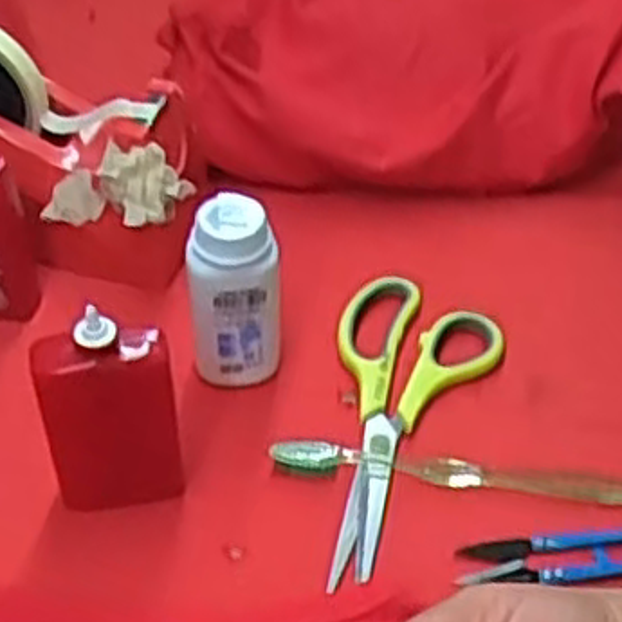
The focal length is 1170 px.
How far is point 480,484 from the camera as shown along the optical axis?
54.6 cm

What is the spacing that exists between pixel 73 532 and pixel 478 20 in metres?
0.42

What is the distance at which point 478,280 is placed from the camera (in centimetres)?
62.7

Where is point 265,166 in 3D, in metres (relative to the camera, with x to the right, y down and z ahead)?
(-0.026, -0.083, 0.678)

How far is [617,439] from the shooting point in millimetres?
567

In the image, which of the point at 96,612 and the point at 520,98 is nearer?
the point at 96,612

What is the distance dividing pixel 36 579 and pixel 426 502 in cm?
18.0

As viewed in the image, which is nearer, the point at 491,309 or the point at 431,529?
the point at 431,529

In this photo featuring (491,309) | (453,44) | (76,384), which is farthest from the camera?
(453,44)

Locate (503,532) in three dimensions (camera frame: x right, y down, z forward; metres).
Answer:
(0.088, 0.101, 0.533)

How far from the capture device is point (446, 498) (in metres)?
0.54

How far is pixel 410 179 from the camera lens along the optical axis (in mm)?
677

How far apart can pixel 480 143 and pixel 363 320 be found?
0.13 m

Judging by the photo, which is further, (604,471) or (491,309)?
(491,309)

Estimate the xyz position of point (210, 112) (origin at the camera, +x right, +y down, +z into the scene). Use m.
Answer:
(-0.057, -0.111, 0.662)

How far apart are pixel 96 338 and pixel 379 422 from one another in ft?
0.54

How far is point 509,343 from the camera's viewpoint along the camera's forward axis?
1.970 feet

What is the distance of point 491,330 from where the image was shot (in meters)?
0.61

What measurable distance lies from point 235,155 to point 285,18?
0.308 ft

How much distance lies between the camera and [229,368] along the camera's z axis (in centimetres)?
57.8

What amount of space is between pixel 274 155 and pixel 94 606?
0.938ft

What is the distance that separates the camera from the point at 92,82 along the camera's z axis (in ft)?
2.71

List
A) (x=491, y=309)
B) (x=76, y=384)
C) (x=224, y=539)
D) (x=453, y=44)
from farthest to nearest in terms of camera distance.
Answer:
(x=453, y=44)
(x=491, y=309)
(x=224, y=539)
(x=76, y=384)
